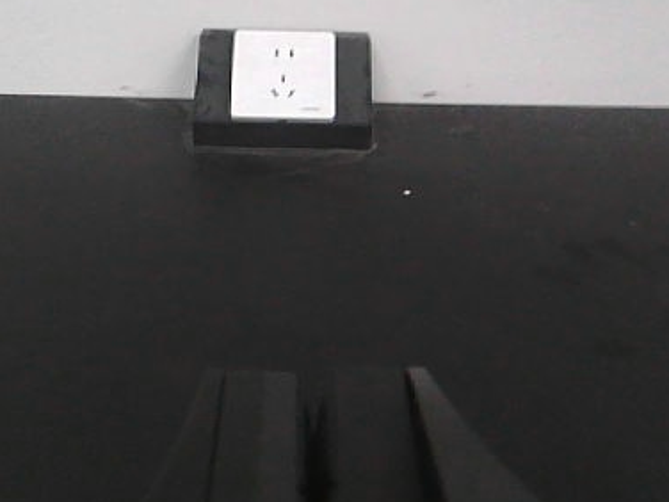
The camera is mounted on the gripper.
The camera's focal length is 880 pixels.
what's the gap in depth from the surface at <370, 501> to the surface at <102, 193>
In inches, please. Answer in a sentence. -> Relative to the surface at <370, 501>, the surface at <102, 193> is further back by 22.2 inches.
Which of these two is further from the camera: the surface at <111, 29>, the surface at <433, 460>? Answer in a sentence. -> Of the two, the surface at <111, 29> and the surface at <433, 460>, the farther is the surface at <111, 29>.
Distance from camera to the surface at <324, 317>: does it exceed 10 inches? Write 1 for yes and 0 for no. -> 1
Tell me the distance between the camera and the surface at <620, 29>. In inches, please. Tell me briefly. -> The surface at <620, 29> sits 29.8 inches from the camera.
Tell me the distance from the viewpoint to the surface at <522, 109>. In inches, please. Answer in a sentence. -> Seen from the camera, the surface at <522, 109> lies at a depth of 31.0 inches.
